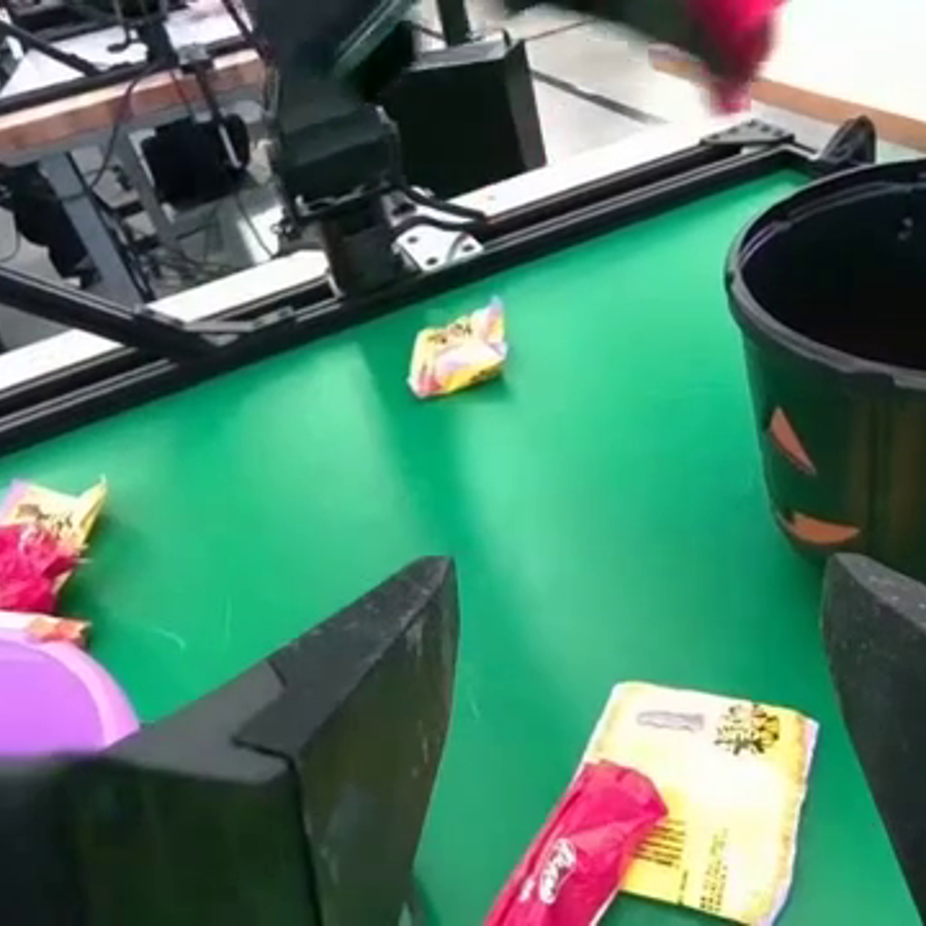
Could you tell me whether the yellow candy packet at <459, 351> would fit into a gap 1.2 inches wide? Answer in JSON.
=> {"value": false}
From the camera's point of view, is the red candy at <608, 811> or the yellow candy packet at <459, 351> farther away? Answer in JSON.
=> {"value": "yellow candy packet"}
